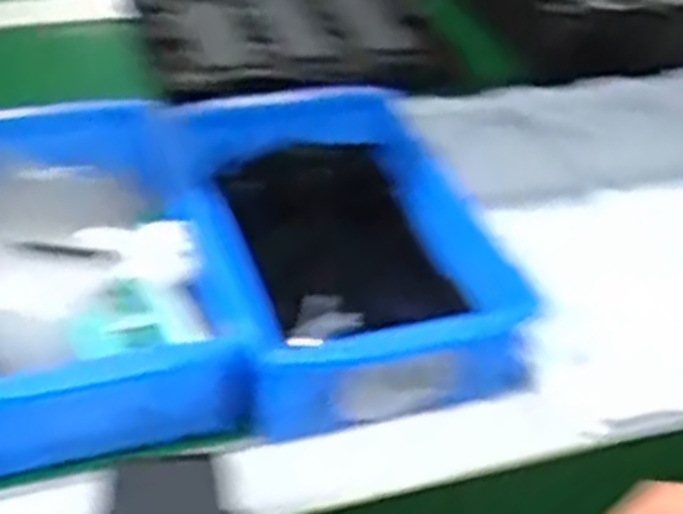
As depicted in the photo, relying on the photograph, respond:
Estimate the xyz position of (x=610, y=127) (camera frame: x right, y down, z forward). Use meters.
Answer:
(0.179, -0.086, 0.702)

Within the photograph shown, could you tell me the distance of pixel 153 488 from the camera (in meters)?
0.367

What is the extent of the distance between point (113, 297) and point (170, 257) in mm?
32

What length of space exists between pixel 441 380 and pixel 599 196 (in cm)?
21.3

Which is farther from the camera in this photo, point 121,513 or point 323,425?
point 323,425

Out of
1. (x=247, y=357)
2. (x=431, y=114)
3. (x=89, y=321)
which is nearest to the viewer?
(x=247, y=357)

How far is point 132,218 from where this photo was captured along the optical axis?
0.505 m

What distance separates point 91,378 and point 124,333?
0.055 meters

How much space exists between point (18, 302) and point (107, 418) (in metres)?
0.077

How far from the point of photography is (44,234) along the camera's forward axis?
0.503 m

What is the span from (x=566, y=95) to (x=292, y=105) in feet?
0.766

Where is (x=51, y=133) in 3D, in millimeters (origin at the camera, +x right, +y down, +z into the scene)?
(-152, -65, 541)

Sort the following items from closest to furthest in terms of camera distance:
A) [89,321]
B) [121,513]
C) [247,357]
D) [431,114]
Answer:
[121,513] < [247,357] < [89,321] < [431,114]

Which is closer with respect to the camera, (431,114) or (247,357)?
(247,357)

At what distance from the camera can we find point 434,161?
54.9 centimetres

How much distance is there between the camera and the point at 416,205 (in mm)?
548

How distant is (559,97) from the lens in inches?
28.16

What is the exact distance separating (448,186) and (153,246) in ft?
0.499

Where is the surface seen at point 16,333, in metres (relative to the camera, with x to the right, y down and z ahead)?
(-0.147, 0.035, 0.465)

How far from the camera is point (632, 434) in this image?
0.487 m

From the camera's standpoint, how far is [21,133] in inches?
21.24

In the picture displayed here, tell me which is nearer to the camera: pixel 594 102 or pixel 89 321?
pixel 89 321

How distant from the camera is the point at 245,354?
42.4cm
